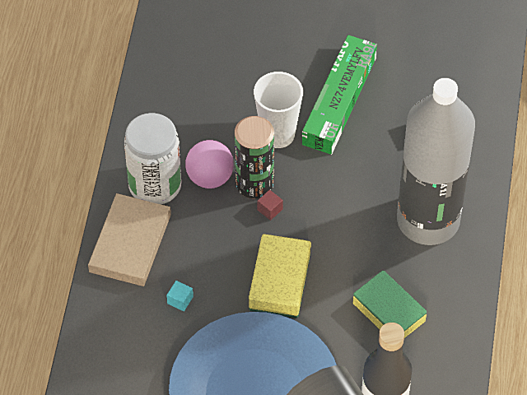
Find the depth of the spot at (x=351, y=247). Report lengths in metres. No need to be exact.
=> approx. 2.8 m
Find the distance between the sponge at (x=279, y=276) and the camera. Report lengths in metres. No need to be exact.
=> approx. 2.7 m
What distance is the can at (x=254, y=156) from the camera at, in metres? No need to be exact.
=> approx. 2.7 m
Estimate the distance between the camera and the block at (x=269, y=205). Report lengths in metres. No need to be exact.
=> approx. 2.8 m
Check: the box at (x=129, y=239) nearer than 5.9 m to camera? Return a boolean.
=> true
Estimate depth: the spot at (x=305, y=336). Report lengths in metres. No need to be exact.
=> approx. 2.7 m
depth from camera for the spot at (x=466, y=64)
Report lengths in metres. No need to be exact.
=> approx. 2.9 m
